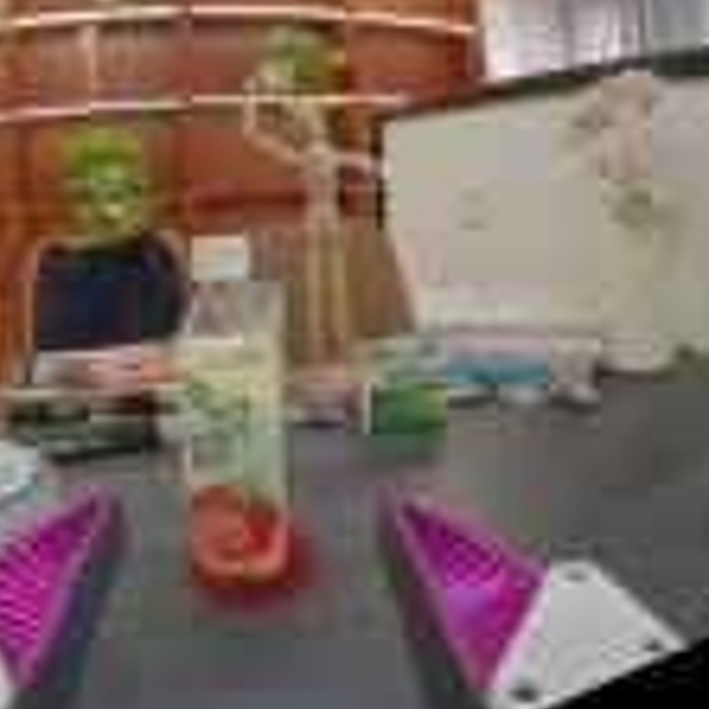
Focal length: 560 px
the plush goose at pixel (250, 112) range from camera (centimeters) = Plush goose not found.
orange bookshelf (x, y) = (105, 79)
